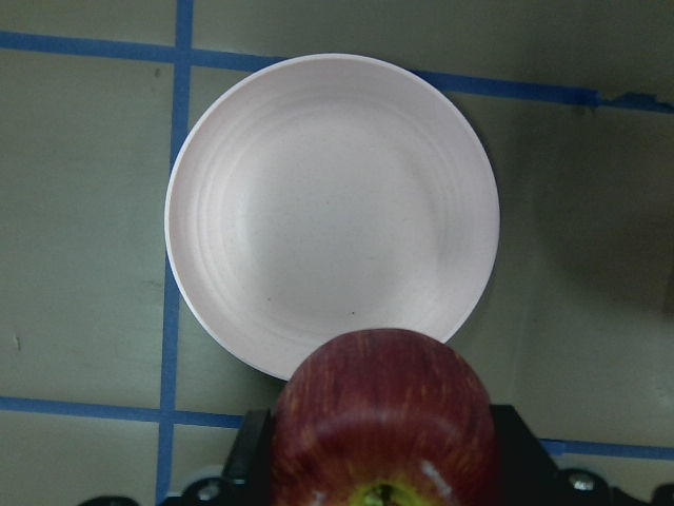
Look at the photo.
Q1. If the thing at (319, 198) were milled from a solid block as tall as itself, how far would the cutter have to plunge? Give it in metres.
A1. 0.024

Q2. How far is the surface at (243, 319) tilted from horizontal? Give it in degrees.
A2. 31

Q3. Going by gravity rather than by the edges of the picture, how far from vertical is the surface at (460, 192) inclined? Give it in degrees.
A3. 48

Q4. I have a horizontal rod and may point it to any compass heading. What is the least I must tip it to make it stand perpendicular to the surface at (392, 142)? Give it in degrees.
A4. 78

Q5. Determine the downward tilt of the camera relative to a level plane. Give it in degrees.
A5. 80

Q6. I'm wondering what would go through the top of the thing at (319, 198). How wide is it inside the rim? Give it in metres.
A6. 0.186

